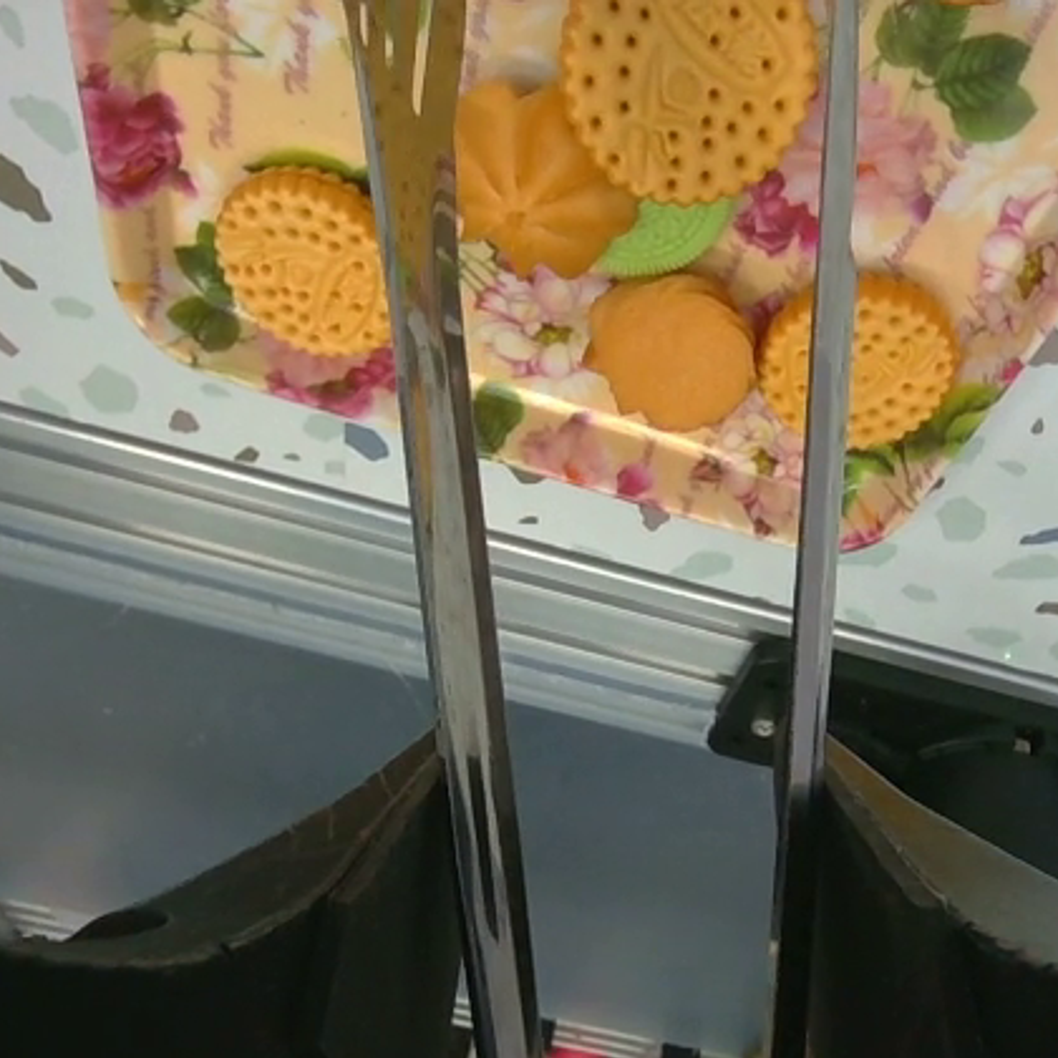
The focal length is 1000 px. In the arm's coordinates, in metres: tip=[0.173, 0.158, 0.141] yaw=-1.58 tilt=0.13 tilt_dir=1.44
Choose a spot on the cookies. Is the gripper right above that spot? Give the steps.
Cookies: at (691, 86)
Where the gripper would land: (627, 739)
Gap right in the picture ≈ -0.002 m
Gap up in the picture ≈ 0.051 m
Picture right, in the arm's axes = (cos(yaw), sin(yaw)) = (cos(-1.58), sin(-1.58)) = (-0.009, -1.000)
Picture up, in the arm's axes = (-sin(yaw), cos(yaw)) = (1.000, -0.009)
Move = gap right · picture right + gap up · picture up = -0.002 · (-0.009, -1.000) + 0.051 · (1.000, -0.009) = (0.051, 0.002) m
New position = tip + move = (0.173, 0.158) + (0.051, 0.002) = (0.224, 0.160) m
Length of the move = √(0.051² + 0.002²) = 0.051 m
Lined up (within 0.02 m)? 0.051 ≥ 0.02, so no
